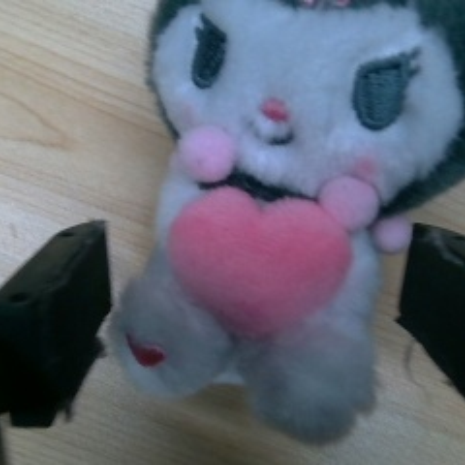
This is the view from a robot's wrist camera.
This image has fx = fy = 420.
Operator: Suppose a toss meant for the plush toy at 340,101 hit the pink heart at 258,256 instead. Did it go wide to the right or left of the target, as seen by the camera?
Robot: left
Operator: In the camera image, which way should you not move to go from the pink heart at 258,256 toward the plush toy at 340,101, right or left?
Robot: left
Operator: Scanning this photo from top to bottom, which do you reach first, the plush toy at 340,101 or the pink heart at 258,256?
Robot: the plush toy
